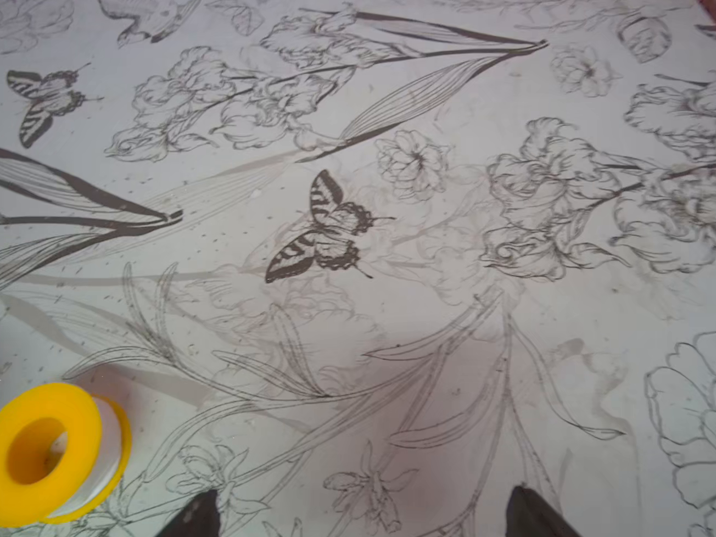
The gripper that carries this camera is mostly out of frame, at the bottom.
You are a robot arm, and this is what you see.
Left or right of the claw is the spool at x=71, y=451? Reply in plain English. Confirmed: left.
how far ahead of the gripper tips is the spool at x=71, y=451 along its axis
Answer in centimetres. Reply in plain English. About 5.8 cm along the axis.
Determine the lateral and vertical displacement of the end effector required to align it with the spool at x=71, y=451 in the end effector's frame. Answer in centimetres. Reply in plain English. It's 13.3 cm to the left and 4.3 cm down in the gripper's frame.
